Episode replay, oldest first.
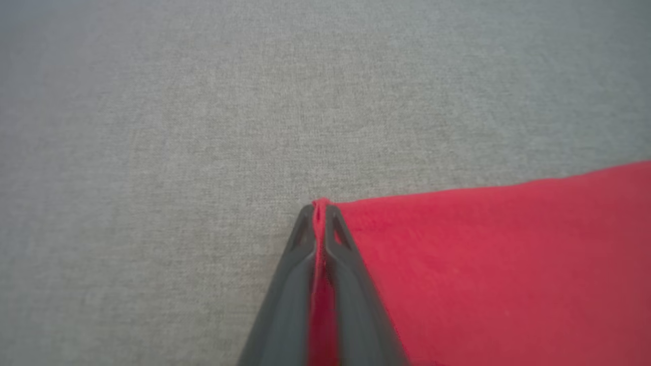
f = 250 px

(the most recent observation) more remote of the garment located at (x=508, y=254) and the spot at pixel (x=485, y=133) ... the spot at pixel (x=485, y=133)
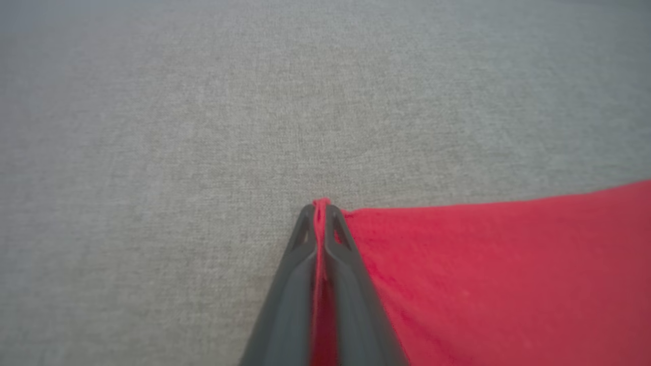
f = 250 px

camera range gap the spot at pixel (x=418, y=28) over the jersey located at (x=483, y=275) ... 0.078 metres
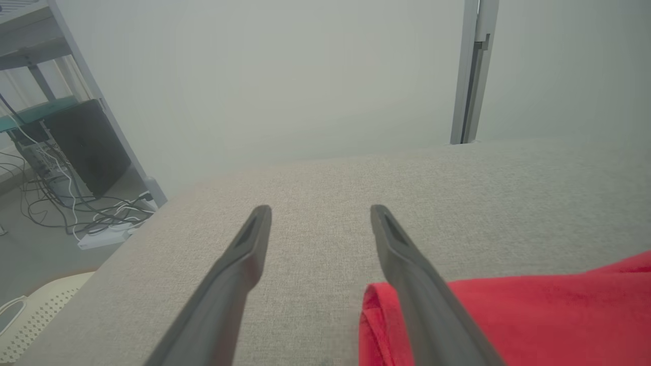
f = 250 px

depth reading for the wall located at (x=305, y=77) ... 0.621 metres
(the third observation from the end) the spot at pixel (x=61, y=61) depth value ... 0.152 metres
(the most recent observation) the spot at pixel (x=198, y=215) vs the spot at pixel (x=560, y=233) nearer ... the spot at pixel (x=560, y=233)
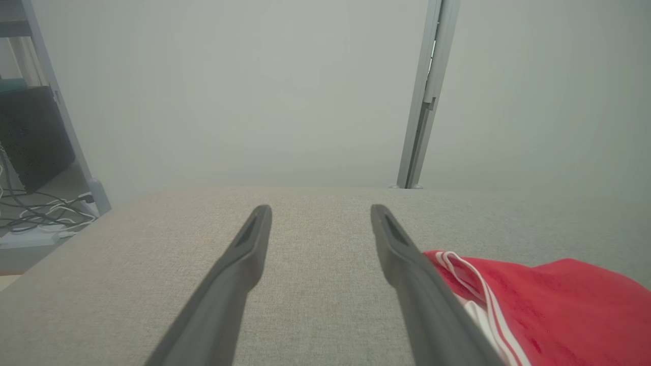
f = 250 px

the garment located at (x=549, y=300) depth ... 0.196 metres
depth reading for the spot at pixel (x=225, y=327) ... 0.060 metres
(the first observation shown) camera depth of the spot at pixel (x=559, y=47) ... 0.150 metres
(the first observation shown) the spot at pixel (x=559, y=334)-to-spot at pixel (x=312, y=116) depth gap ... 0.045 metres
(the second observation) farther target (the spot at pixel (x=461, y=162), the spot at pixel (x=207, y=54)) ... the spot at pixel (x=207, y=54)
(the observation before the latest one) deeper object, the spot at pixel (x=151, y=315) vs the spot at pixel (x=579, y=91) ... the spot at pixel (x=579, y=91)
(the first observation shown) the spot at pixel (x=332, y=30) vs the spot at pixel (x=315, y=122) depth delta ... 0.035 metres
